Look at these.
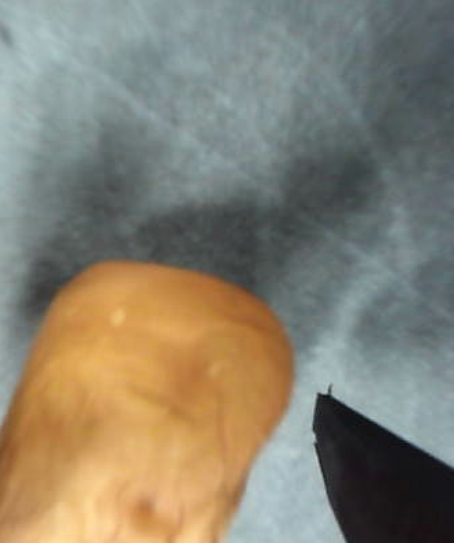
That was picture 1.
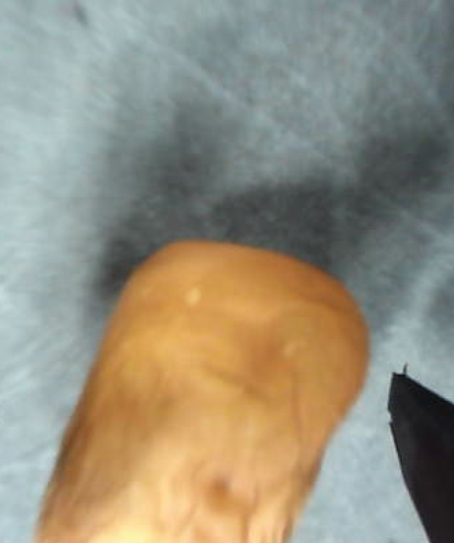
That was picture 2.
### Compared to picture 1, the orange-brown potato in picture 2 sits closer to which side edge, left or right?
right

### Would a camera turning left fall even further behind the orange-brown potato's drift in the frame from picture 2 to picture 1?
no

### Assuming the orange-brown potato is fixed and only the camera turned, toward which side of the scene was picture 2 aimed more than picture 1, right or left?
left

